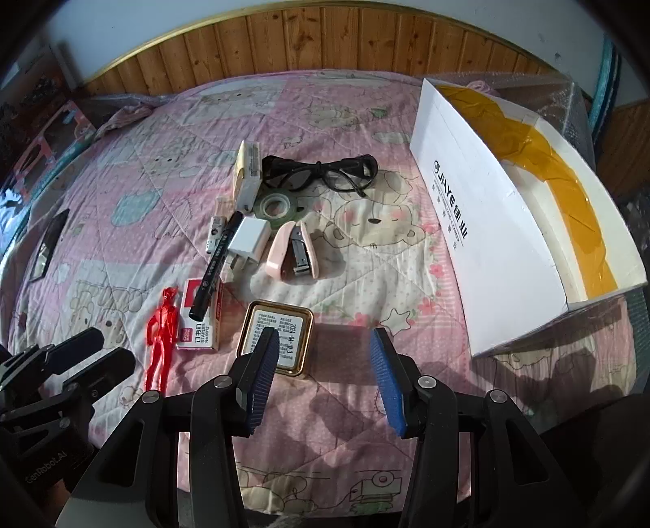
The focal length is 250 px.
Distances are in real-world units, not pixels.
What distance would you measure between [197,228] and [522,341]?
1.106 ft

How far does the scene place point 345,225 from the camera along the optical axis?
26.0 centimetres

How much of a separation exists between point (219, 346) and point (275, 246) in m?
0.104

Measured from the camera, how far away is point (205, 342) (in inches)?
7.44

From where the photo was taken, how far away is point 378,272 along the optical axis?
0.232 metres

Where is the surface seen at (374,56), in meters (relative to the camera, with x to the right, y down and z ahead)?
(0.133, -0.539, 0.454)

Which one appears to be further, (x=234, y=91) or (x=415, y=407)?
(x=234, y=91)

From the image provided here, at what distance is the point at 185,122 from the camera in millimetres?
425

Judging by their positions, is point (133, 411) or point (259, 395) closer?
point (133, 411)

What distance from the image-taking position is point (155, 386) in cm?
17.5

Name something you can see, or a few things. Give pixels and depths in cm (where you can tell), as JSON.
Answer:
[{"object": "gold tin", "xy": [278, 341]}, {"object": "pink bear-print quilt", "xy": [366, 264], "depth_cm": 23.6}, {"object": "white charger", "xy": [248, 240], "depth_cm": 23.4}, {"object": "pink stapler", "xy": [291, 254], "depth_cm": 23.4}, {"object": "tape roll", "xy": [278, 205], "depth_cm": 27.6}, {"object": "white cardboard box", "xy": [488, 228], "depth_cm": 16.2}]

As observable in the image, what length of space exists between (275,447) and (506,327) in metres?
0.196

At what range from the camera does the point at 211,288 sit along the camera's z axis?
0.672 ft

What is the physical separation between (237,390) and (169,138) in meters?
0.532

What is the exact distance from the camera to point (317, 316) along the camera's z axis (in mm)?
213

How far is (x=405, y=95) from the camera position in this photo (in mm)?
445

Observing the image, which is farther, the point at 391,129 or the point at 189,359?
the point at 391,129

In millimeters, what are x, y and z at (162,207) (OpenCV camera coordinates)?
(-224, -87, 293)
